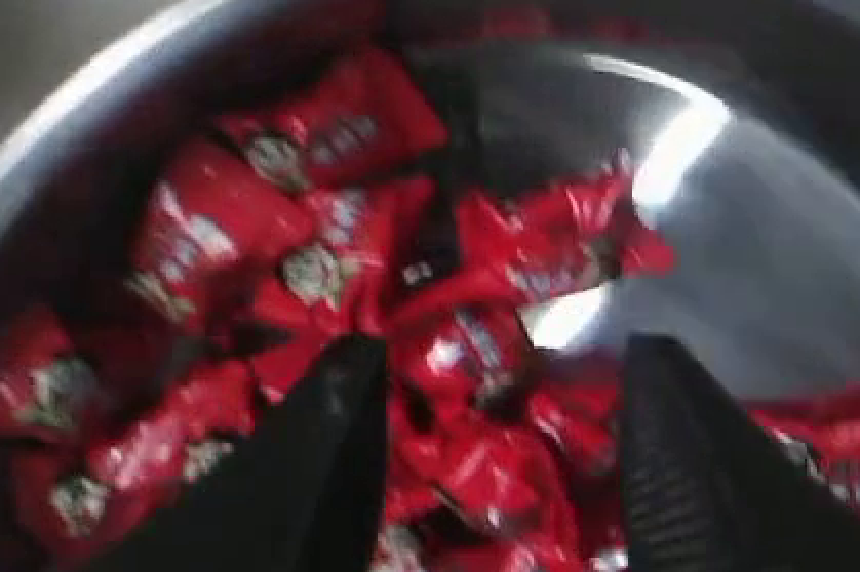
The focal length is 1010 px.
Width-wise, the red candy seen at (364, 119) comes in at 2 cm.
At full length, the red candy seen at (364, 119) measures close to 3 cm.
